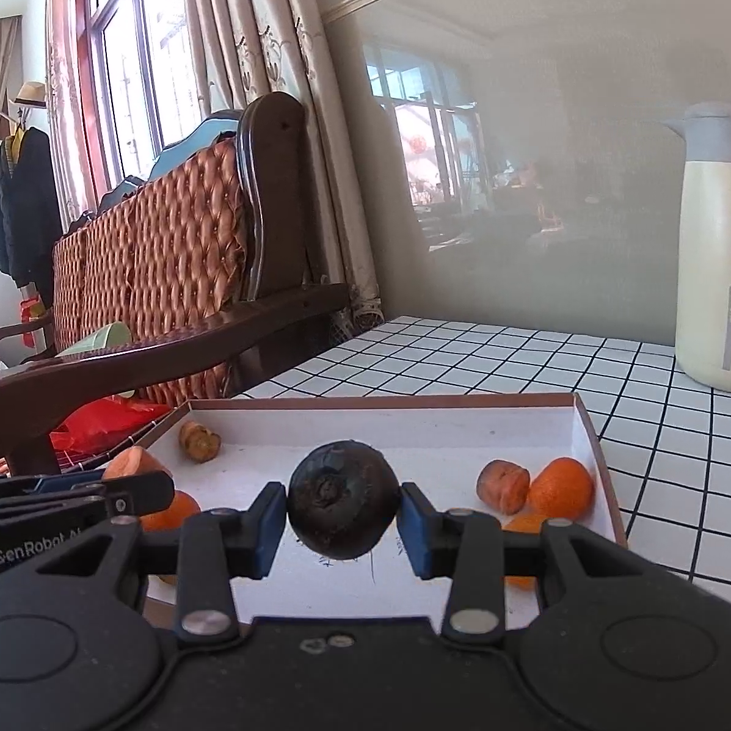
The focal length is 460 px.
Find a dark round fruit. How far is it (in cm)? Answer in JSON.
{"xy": [344, 492], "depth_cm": 13.2}
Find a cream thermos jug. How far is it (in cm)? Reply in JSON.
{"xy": [727, 285], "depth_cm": 28.6}
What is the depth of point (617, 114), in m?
0.396
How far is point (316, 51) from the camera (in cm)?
59.0
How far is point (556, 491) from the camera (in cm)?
22.7
